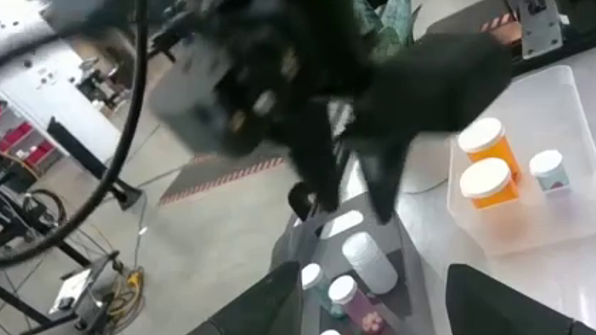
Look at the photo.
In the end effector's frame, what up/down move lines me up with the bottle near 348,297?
Down 6.4 in.
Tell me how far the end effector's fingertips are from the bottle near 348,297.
Roughly 12.0 in.
